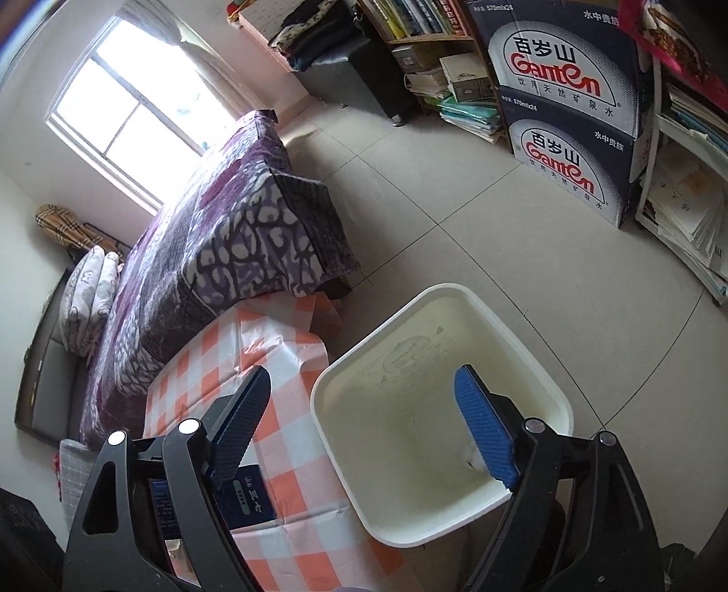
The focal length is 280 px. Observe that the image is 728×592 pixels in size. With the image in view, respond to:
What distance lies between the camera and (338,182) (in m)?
1.03

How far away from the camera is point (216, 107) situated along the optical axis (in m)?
1.72

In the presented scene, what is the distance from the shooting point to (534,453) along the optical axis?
0.06m

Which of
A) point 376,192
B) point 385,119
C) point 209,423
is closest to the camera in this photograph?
point 209,423

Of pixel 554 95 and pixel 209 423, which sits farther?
pixel 554 95

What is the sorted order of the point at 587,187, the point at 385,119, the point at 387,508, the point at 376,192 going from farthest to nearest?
1. the point at 385,119
2. the point at 376,192
3. the point at 587,187
4. the point at 387,508

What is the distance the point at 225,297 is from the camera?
53.9cm

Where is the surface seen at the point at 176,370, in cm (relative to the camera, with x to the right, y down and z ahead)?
(-42.9, 16.8, 52.3)

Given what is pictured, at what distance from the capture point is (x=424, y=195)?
2.497 ft

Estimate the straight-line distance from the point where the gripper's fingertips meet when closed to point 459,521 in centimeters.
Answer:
18.4

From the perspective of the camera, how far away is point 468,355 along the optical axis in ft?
1.42

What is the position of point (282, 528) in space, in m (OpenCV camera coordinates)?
(-0.101, 0.286, 0.248)

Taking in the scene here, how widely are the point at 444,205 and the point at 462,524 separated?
706 mm

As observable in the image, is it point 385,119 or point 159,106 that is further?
point 159,106

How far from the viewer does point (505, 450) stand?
6.7 cm

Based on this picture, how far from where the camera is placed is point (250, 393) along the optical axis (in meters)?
0.10

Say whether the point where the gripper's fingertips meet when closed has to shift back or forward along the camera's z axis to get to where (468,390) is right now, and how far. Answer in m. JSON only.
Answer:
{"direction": "back", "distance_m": 0.028}

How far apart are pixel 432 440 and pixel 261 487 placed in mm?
286

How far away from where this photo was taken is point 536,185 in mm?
580

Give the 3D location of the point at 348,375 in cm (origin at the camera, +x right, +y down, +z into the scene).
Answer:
(-1.9, 9.4, 33.3)

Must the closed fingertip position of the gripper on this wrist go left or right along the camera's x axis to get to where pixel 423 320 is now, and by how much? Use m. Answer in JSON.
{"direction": "right", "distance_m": 0.069}

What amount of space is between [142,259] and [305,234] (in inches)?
43.12

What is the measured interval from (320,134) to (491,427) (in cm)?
168.6

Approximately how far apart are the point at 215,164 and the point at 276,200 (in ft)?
2.29

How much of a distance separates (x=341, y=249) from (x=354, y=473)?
0.40 metres

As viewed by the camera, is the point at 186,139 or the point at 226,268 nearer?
the point at 226,268

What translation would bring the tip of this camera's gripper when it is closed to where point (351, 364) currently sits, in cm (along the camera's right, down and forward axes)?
(-1.6, 4.2, 19.4)
